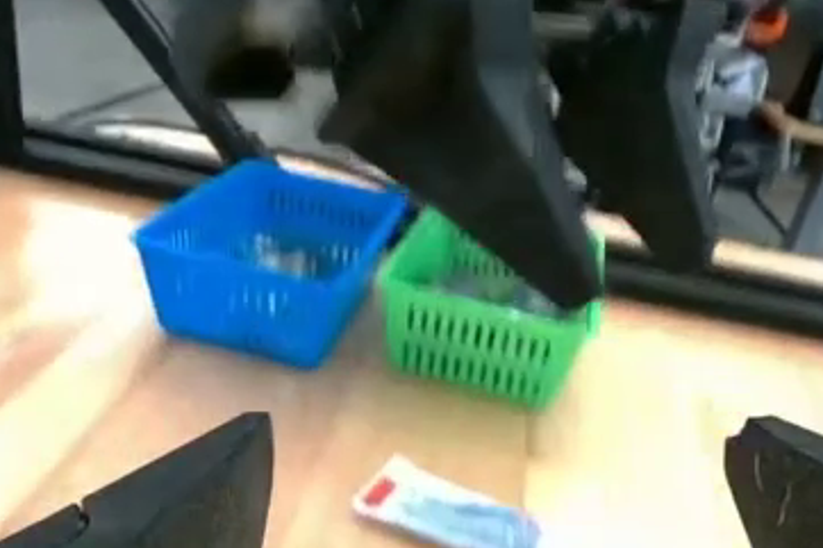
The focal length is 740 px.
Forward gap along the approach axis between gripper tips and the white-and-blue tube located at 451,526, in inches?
approx. 6 inches
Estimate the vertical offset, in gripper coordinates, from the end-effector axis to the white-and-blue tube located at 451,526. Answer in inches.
down: 5 inches
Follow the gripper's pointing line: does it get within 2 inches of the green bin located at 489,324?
no
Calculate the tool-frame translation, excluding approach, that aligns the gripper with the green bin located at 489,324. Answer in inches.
right: 1 inch, down: 3 inches
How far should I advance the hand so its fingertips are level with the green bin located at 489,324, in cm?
approx. 25 centimetres
